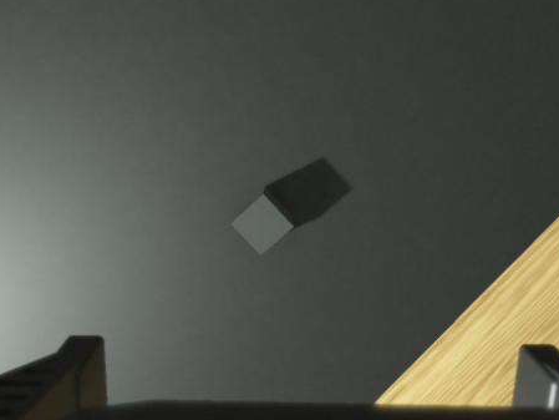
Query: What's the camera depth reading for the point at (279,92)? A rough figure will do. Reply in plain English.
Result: 14 inches, roughly.
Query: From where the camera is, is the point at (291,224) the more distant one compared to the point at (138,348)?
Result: no
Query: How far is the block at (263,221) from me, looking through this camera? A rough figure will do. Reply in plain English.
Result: Somewhere near 13 inches.
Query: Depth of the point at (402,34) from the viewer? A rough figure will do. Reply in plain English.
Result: 13 inches.
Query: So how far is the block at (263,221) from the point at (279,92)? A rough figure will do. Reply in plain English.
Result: Around 3 inches.
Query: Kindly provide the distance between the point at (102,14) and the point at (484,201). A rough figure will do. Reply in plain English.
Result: Close to 11 inches.
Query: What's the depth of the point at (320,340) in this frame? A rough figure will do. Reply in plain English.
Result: Roughly 15 inches.
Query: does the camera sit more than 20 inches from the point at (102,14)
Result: no
